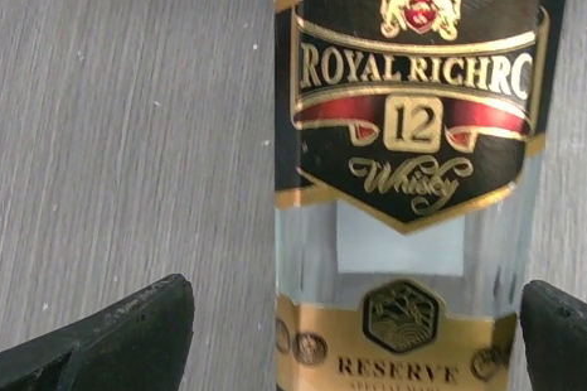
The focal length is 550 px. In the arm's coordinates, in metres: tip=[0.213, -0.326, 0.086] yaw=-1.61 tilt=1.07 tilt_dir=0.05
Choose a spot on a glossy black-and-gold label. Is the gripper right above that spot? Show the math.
Glossy black-and-gold label: at (411, 83)
Where the gripper would land: (354, 289)
Error right in the image ≈ 0.019 m
Error up in the image ≈ 0.040 m
Image right, in the arm's axes = (cos(yaw), sin(yaw)) = (cos(-1.61), sin(-1.61)) = (-0.039, -0.999)
Image up, in the arm's axes = (-sin(yaw), cos(yaw)) = (0.999, -0.039)
Move = error right × image right + error up × image up = 0.019 × (-0.039, -0.999) + 0.040 × (0.999, -0.039) = (0.039, -0.021) m
New position = tip + move = (0.213, -0.326) + (0.039, -0.021) = (0.252, -0.347) m
Distance to move = √(0.039² + (-0.021)²) = 0.044 m
Lined up (within 0.02 m)? 0.044 ≥ 0.02, so no
